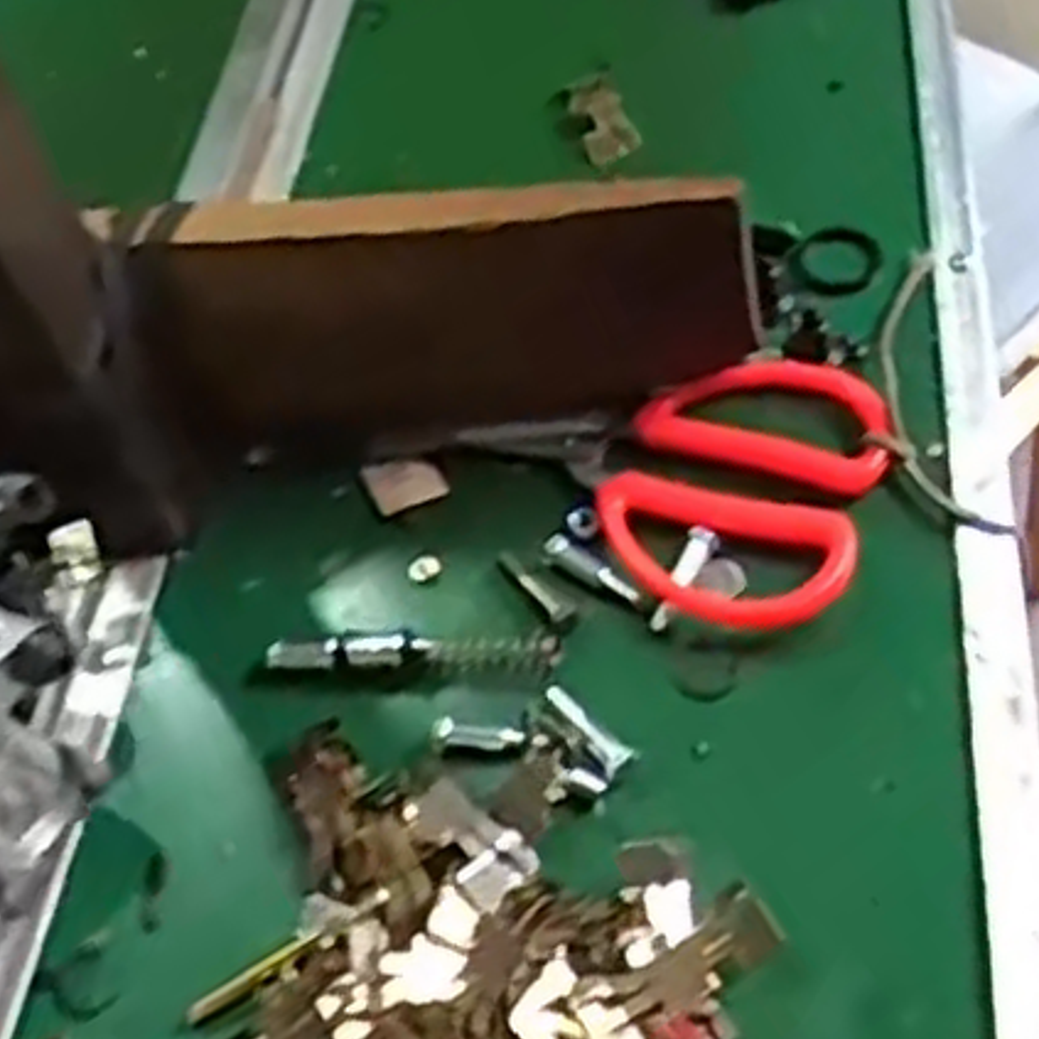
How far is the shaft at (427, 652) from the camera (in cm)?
44.6
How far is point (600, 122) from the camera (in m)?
0.589
